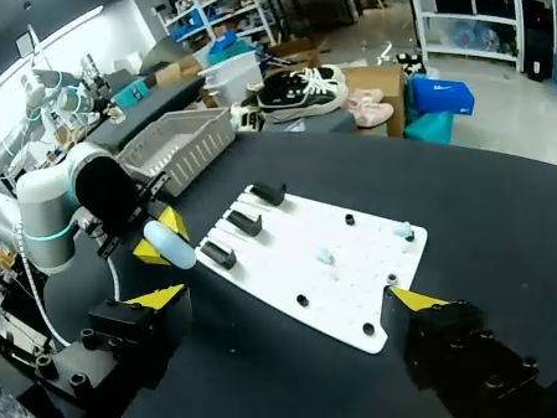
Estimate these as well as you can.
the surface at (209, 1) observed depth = 113.4 inches
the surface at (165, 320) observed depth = 3.0 inches
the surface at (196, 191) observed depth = 20.5 inches
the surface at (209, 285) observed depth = 13.8 inches
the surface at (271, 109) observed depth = 31.8 inches
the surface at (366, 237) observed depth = 12.0 inches
